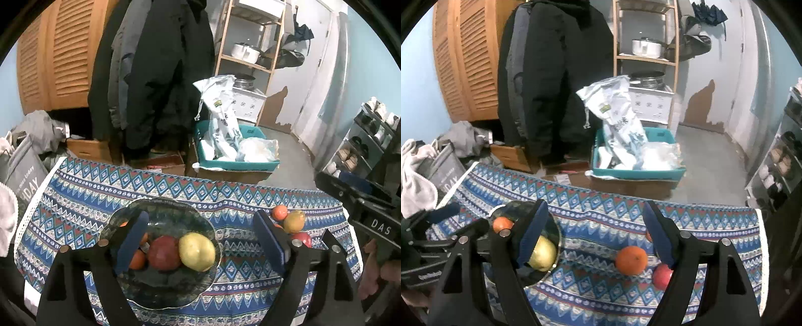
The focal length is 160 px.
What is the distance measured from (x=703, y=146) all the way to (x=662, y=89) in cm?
86.2

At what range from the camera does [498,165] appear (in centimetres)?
90.3

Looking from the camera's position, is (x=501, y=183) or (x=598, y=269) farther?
(x=501, y=183)

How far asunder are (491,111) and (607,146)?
0.679m

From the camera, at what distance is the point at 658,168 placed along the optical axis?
0.546m

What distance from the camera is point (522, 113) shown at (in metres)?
0.550

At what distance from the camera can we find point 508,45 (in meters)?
0.419

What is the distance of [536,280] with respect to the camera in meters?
0.219

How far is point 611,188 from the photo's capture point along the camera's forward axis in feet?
1.933

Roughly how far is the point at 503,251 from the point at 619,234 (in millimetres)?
322

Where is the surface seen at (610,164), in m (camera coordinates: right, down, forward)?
(0.036, 0.006, 0.618)

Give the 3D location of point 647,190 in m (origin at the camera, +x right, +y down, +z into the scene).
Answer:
(0.179, 0.106, 0.586)

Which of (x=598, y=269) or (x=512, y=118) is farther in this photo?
(x=512, y=118)

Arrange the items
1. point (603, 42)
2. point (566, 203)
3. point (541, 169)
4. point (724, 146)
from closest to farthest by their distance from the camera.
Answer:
point (566, 203), point (603, 42), point (541, 169), point (724, 146)

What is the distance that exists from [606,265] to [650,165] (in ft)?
1.244

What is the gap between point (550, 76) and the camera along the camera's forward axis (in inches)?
18.48

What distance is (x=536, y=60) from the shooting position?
427mm

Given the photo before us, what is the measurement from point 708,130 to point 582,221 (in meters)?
1.755

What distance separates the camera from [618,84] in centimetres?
54.2

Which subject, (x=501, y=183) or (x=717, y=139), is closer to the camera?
(x=501, y=183)

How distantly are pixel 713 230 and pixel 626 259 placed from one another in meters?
0.273

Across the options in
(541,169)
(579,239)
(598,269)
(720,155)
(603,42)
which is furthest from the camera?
(720,155)

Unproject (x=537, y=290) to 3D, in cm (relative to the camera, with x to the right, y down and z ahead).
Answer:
(-13.6, 28.2, 23.3)
